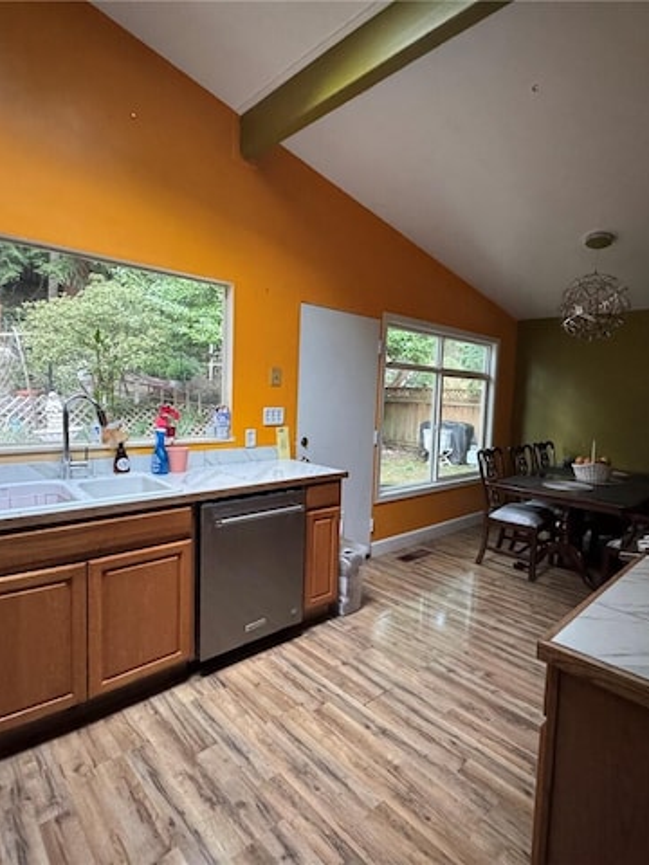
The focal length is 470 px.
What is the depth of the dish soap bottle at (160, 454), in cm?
235.5
